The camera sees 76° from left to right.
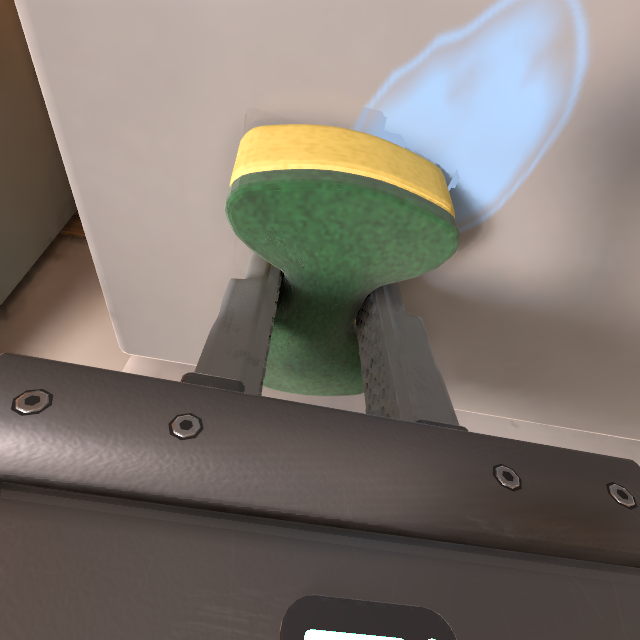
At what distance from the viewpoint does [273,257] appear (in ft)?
0.384

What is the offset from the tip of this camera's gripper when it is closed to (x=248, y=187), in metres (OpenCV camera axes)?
(-0.018, -0.017, -0.053)

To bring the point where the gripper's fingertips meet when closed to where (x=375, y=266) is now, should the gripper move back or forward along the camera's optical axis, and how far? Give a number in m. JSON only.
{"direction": "back", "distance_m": 0.035}

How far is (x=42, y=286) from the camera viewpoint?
102.1cm

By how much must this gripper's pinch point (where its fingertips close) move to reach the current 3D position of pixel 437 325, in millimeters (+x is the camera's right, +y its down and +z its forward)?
(52, 18, 30)

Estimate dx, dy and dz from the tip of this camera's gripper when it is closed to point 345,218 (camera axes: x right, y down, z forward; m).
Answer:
(0.006, -0.010, -0.048)

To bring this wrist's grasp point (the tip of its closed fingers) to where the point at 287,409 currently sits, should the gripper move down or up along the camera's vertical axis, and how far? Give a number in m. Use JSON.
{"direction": "down", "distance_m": 0.030}

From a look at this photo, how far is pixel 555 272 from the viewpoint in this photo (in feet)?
0.505

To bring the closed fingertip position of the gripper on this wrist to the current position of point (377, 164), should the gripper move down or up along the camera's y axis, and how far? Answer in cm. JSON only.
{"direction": "up", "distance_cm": 2.6}

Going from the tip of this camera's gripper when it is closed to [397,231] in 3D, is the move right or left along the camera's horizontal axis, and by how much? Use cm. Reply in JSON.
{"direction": "right", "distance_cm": 2.0}

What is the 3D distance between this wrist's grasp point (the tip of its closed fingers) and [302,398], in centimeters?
15.1

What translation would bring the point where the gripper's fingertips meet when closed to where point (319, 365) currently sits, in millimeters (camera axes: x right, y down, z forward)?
(-1, 33, 2)

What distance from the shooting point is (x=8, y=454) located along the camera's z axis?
0.161 feet

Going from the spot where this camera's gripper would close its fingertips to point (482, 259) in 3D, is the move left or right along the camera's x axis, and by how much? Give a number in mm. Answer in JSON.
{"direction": "right", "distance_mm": 60}

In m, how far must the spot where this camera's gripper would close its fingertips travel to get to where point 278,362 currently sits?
0.036

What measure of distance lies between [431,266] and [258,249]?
49 mm

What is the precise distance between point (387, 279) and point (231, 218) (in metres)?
0.049

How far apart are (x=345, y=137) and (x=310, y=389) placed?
97 mm

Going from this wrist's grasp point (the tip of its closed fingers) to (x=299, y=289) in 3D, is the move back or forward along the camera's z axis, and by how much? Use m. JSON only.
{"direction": "back", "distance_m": 0.025}

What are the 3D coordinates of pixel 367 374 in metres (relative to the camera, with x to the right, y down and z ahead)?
(0.014, 0.016, 0.120)
